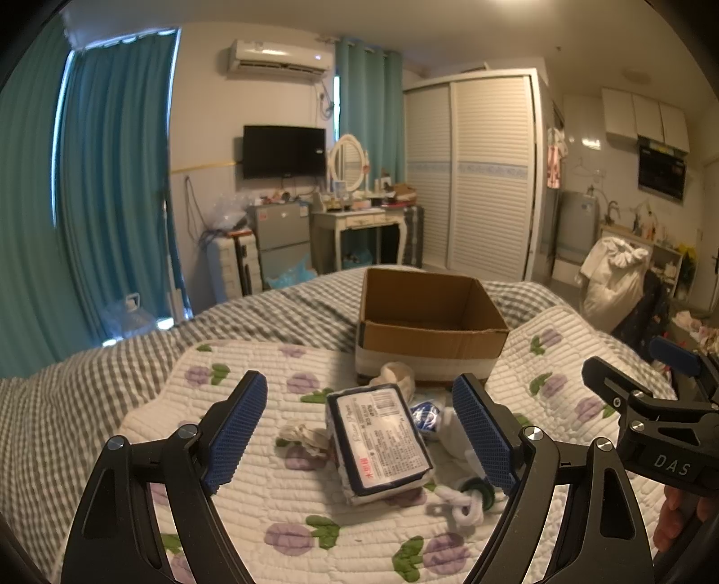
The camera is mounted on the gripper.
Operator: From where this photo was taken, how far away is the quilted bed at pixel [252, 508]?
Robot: It's roughly 8.0 inches from the lens.
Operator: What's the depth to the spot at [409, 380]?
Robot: About 13.6 inches from the camera.
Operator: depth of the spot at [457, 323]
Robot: About 21.3 inches from the camera.
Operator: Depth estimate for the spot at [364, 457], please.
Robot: I'd estimate 8.8 inches.
